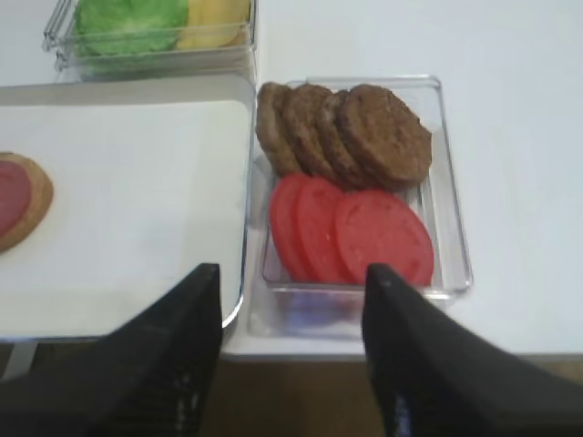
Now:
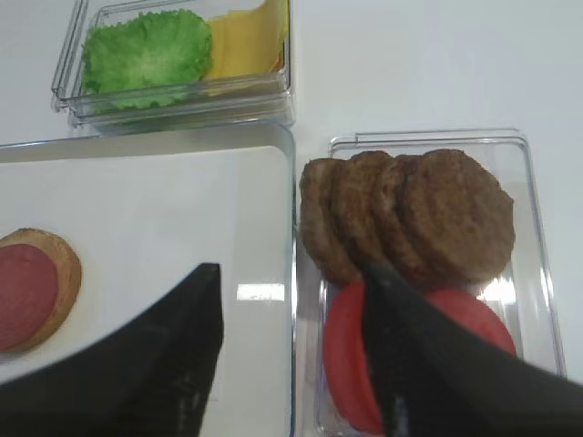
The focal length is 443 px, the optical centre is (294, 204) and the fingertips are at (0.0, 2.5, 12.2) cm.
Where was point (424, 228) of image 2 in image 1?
[356, 131]
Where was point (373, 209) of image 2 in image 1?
[316, 123]
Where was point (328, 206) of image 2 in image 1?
[280, 114]
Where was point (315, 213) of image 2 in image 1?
[269, 113]
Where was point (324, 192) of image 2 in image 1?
[277, 103]
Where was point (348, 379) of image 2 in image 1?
[290, 234]
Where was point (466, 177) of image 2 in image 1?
[393, 110]
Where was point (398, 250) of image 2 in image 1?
[335, 151]
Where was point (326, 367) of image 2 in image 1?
[272, 225]
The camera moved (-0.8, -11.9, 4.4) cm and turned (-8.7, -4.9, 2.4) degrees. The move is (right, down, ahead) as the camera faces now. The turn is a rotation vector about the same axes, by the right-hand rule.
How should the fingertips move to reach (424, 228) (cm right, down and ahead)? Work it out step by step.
Match in image 1: (356, 131)
Lens distortion: small
Without the rotation = (356, 131) rotated by (8.7, 4.9, -2.4) degrees = (394, 54)
Parallax in y = 54 - 228 = -174 px
Pixels from centre = 54 - 204 = -150 px
Depth = (focal length * move down - pixels from centre * move ahead) / parallax = (443 * (-11.9) - (-150) * 4.4) / (-174) = (-5271.7 - (-660)) / (-174) = -4611.7 / (-174) = 26.5 cm
Right of the camera = (x - centre x) * depth / focal length = (424 - 294) * 26.5 / 443 = 7.8 cm
Down from the camera = (y - centre y) * depth / focal length = (228 - 204) * 26.5 / 443 = 1.4 cm
Offset = (right, down, depth) - fingertips = (7.8, 1.4, 26.5) - (0.0, 2.5, 12.2) = (7.8, -1.1, 14.3) cm
Between the fingers? no
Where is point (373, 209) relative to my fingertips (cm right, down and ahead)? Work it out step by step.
Match in image 1: (316, 123)
Lens distortion: small
Without the rotation = (316, 123) rotated by (8.7, 4.9, -2.4) degrees = (351, 48)
Parallax in y = 48 - 209 = -161 px
Pixels from centre = 48 - 204 = -156 px
Depth = (focal length * move down - pixels from centre * move ahead) / parallax = (443 * (-11.9) - (-156) * 4.4) / (-161) = (-5271.7 - (-686.4)) / (-161) = -4585.3 / (-161) = 28.5 cm
Right of the camera = (x - centre x) * depth / focal length = (373 - 294) * 28.5 / 443 = 5.1 cm
Down from the camera = (y - centre y) * depth / focal length = (209 - 204) * 28.5 / 443 = 0.3 cm
Offset = (right, down, depth) - fingertips = (5.1, 0.3, 28.5) - (0.0, 2.5, 12.2) = (5.1, -2.2, 16.3) cm
Between the fingers? no
